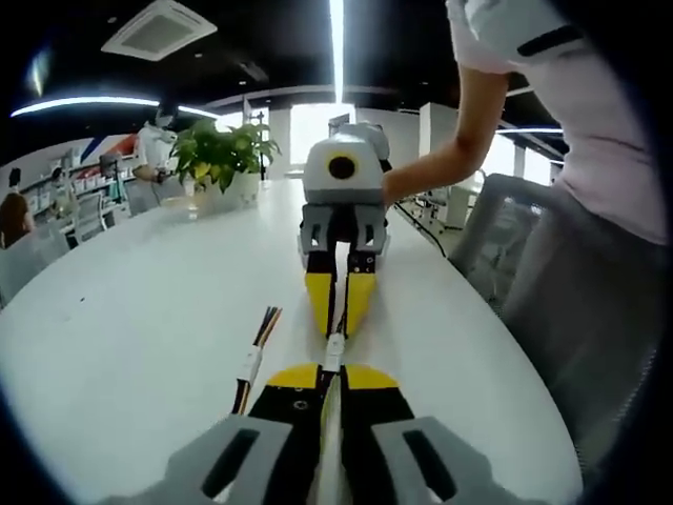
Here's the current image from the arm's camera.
The point at (x=238, y=203) appears at a camera distance of 653 millimeters.
The point at (x=428, y=386) appears at a camera distance of 135 millimeters.
The point at (x=172, y=278) sits 264 millimeters from the camera.
The point at (x=226, y=102) lies at roughly 3883 millimeters from the camera.
Along the camera's viewing axis, the point at (x=340, y=122) is 2533 millimeters out.
The point at (x=211, y=310) lies at a distance from the point at (x=340, y=122) of about 2996 millimeters.
Relative to the camera, the point at (x=211, y=310) sits at a depth of 208 millimeters.
